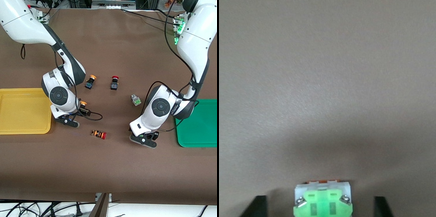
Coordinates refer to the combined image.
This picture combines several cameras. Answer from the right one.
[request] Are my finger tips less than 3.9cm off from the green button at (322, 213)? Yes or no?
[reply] yes
